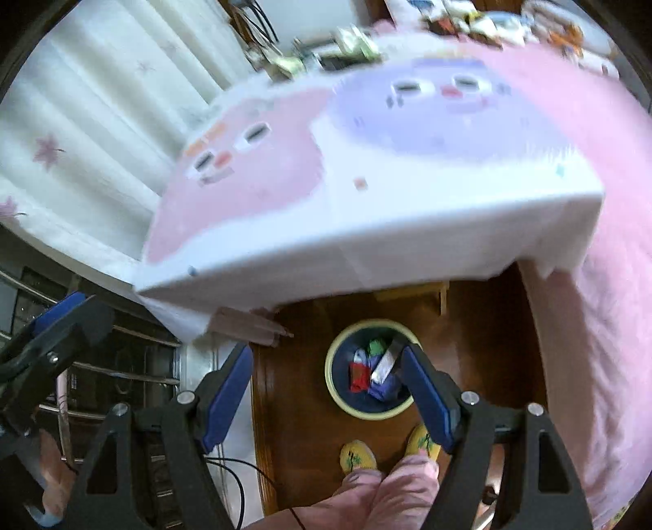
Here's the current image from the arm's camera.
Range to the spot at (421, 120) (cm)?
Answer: 23.6
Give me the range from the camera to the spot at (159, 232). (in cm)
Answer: 33.3
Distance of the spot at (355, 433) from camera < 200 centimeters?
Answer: yes
